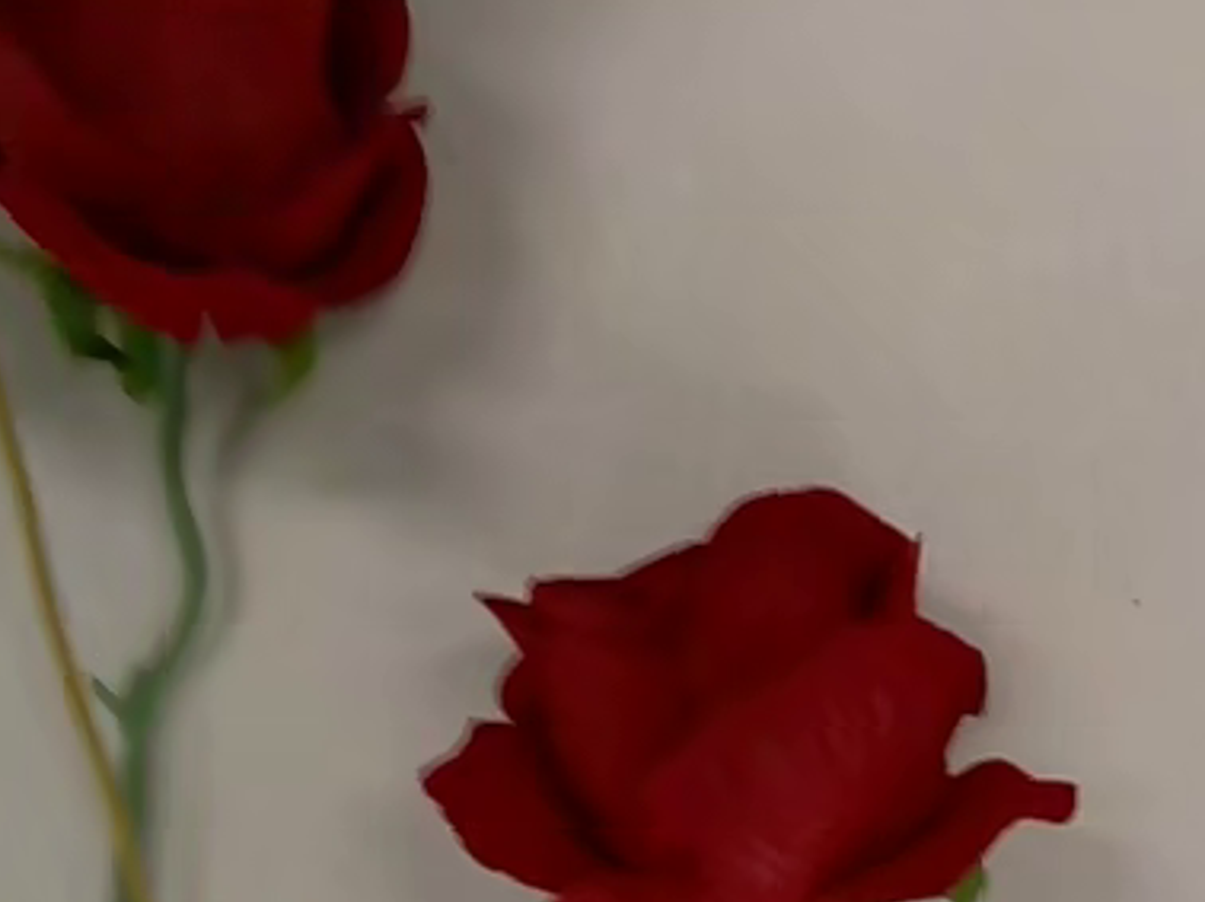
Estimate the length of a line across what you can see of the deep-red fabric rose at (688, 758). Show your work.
True size ≈ 8.0 cm
Endpoints: (466, 845), (974, 647)
Size in the image = sqrt((974 - 466)^2 + (845 - 647)^2) = 545 px
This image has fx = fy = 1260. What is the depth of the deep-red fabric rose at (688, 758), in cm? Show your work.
Distance from the camera = focal length * true size / size in the image = 1260 * 8.0 / 545 = 18.5 cm
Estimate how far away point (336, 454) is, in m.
0.242
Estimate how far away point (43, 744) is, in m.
0.252
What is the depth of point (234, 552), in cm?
24.5
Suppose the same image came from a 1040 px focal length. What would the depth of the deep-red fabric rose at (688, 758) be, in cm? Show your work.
Distance from the camera = focal length * true size / size in the image = 1040 * 8.0 / 545 = 15.3 cm
